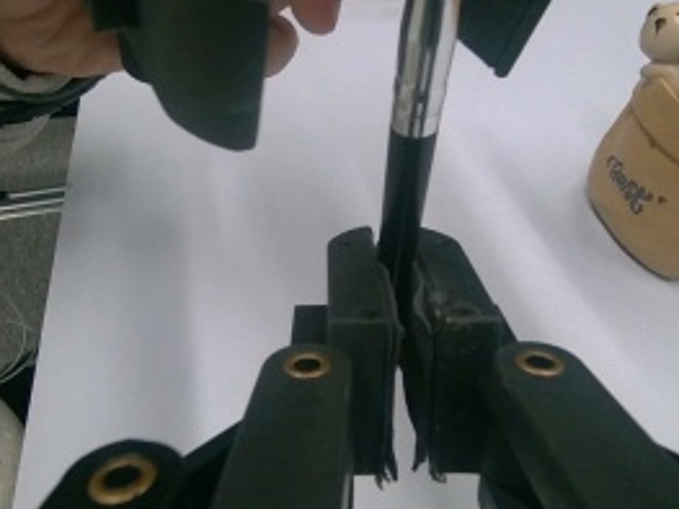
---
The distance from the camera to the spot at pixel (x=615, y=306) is 24 centimetres.
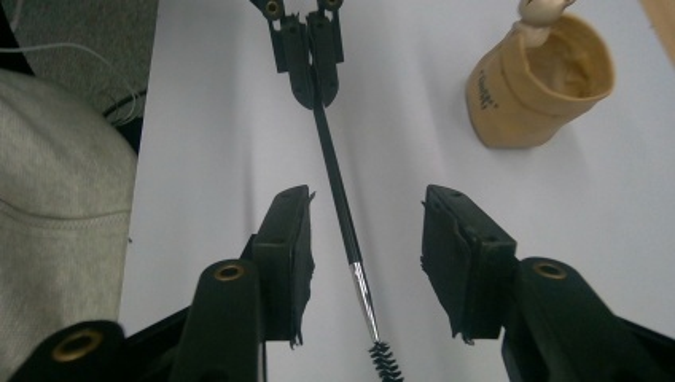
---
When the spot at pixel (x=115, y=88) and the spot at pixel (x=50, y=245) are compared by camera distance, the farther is the spot at pixel (x=115, y=88).
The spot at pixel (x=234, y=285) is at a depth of 7 centimetres.
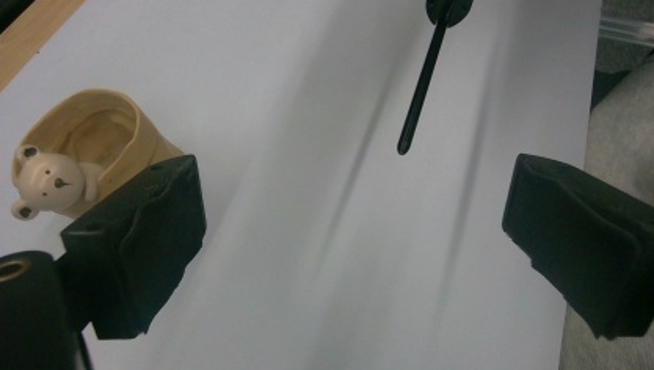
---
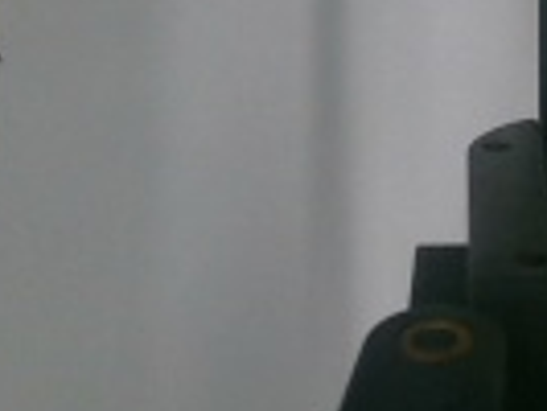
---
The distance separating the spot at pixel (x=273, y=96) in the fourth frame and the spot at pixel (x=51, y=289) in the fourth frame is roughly 6 centimetres.
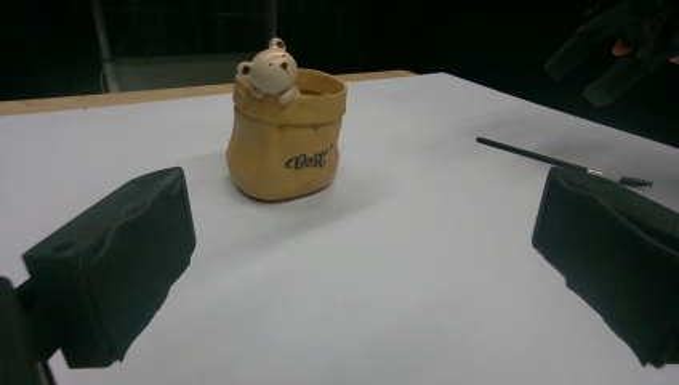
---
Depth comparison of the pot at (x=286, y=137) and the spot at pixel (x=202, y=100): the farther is the spot at pixel (x=202, y=100).
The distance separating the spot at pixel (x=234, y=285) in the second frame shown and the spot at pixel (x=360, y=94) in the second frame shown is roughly 25 centimetres.
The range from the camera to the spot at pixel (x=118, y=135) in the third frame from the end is 24 centimetres.
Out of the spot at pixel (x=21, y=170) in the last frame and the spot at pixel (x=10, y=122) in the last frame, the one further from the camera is the spot at pixel (x=10, y=122) in the last frame.
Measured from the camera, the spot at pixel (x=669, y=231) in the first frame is 24 centimetres away.
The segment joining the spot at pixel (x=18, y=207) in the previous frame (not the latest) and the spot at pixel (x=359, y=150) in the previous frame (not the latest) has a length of 7 centimetres.
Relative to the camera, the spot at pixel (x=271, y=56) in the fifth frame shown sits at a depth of 20 centimetres.
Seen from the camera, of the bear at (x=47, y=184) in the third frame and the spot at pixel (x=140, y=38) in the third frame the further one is the spot at pixel (x=140, y=38) in the third frame.
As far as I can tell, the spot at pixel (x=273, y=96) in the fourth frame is 19 centimetres from the camera.
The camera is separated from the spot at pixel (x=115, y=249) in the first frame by 27 centimetres.
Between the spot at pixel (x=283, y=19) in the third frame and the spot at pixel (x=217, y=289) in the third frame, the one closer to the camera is the spot at pixel (x=217, y=289) in the third frame.
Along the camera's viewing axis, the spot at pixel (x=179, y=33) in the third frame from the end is 33 centimetres out.
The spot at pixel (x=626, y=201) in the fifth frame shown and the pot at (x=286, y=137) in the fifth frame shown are 18 centimetres apart.
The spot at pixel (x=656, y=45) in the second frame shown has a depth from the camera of 36 centimetres.
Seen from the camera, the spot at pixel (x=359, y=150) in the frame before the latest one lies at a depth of 19 centimetres.
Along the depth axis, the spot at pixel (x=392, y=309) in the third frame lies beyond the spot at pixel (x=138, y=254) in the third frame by 15 centimetres.
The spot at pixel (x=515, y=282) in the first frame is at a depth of 25 centimetres.
